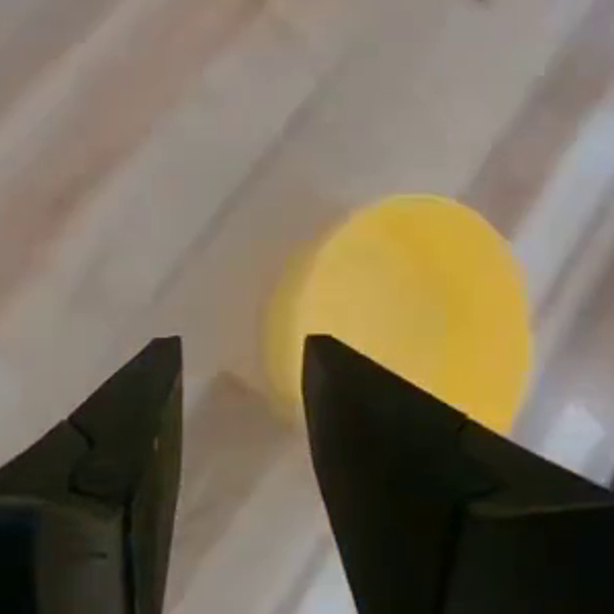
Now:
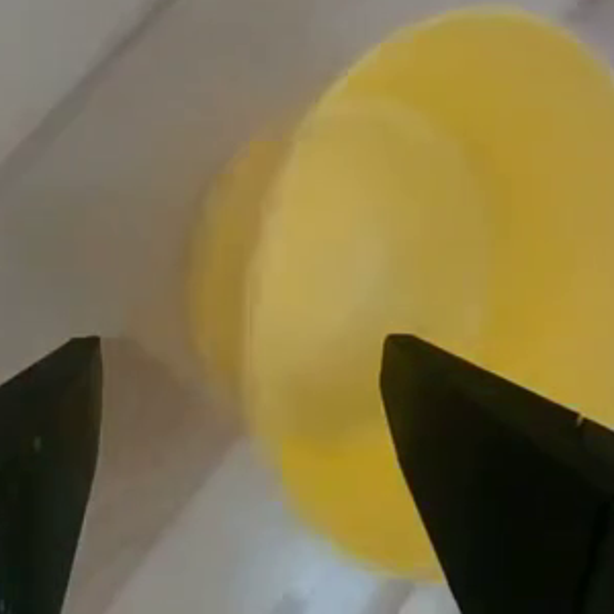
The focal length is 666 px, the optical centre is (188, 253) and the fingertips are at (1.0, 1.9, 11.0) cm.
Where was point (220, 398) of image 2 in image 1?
[287, 412]
